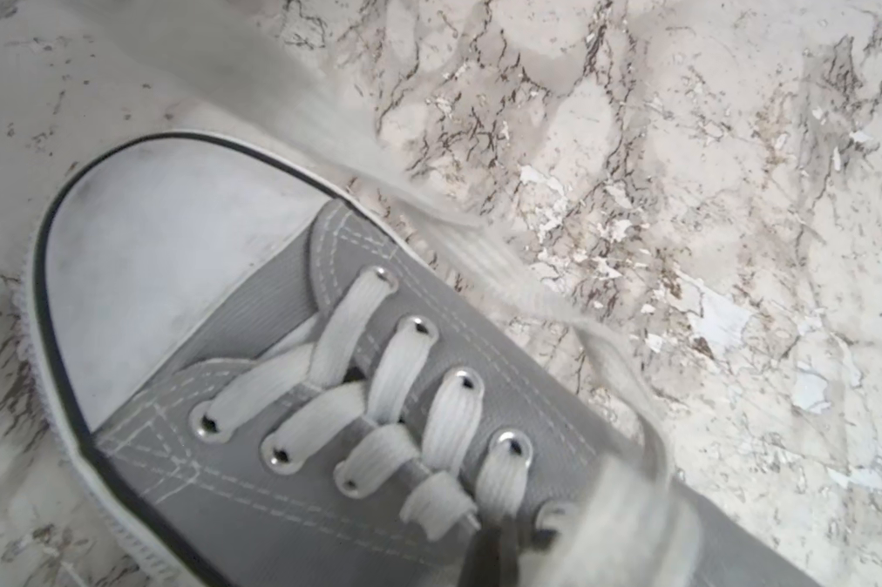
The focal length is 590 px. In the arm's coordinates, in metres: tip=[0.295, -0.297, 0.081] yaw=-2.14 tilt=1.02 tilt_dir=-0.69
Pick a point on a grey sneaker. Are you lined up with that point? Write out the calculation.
Grey sneaker: pixel (301, 420)
Going straight down, the gripper lands at: (460, 575)
Gap right in the image ~ -0.040 m
Gap up in the image ~ 0.025 m
Image right, in the arm's axes = (cos(yaw), sin(yaw)) = (cos(-2.14), sin(-2.14)) = (-0.539, -0.842)
Image up, in the arm's axes = (-sin(yaw), cos(yaw)) = (0.842, -0.539)
Move = gap right * image right + gap up * image up = -0.040 * (-0.539, -0.842) + 0.025 * (0.842, -0.539) = (0.043, 0.020) m
New position = tip + move = (0.295, -0.297) + (0.043, 0.020) = (0.338, -0.277) m
Distance to move = sqrt(0.043**2 + 0.020**2) = 0.047 m
Lined up (within 0.02 m)? 0.047 >= 0.02, so no
